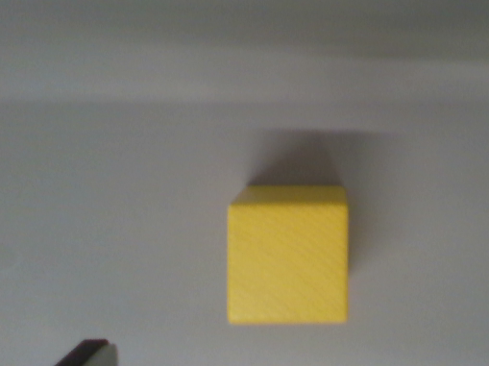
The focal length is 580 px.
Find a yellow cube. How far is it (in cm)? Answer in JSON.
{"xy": [286, 231], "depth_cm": 21.0}
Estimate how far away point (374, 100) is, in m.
0.249
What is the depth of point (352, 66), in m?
0.247
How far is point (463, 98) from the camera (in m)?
0.249
